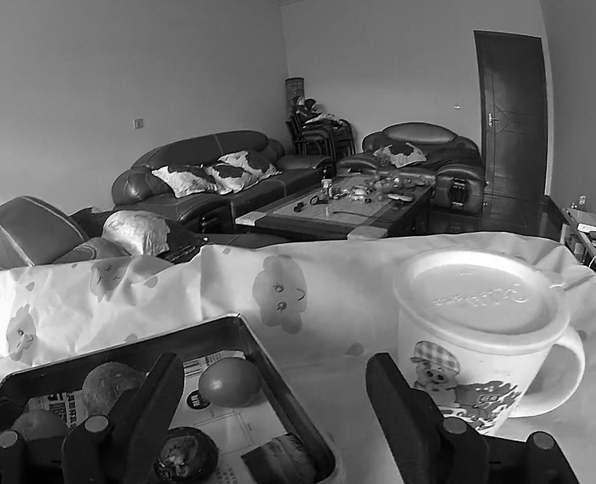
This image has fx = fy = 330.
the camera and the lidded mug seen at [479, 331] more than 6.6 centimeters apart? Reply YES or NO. YES
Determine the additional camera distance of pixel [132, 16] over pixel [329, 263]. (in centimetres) 197.0 centimeters
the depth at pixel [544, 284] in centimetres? 14.3 centimeters
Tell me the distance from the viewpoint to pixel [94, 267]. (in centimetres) 28.6 centimeters
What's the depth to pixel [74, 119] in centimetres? 203.4 centimeters
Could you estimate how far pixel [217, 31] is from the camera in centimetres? 315.1 centimeters
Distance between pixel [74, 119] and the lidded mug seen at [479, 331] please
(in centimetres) 282.3 centimeters
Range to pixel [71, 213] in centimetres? 213.7 centimeters
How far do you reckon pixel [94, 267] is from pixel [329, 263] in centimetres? 22.9 centimeters
